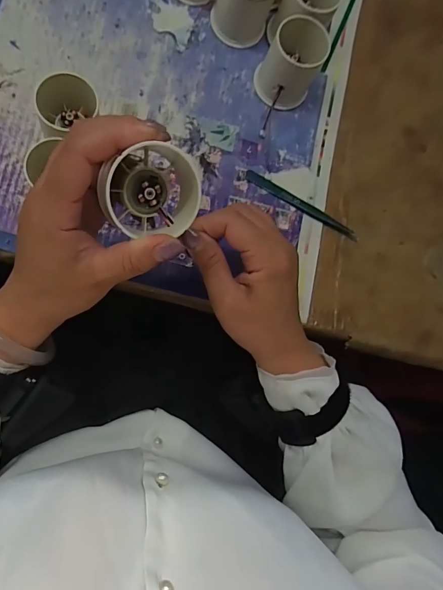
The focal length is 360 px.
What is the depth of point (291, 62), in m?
0.315
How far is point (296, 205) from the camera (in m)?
0.353
